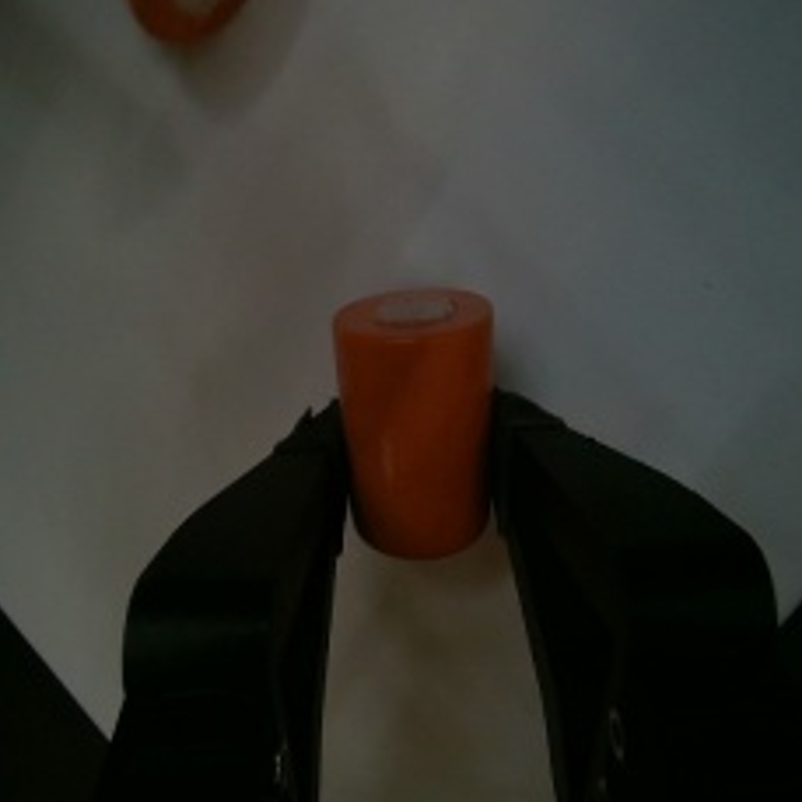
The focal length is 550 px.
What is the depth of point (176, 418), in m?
0.176
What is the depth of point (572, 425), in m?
0.147
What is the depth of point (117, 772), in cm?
6.6
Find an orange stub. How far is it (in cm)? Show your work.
Pixel: (415, 369)
Endpoints: (344, 422), (488, 422)
Span in the image = 488 - 344 = 144 px
Physical span ~ 3.0 cm
Depth = focal length * physical span / span in the image = 550 * 3.0 / 144 = 11.5 cm
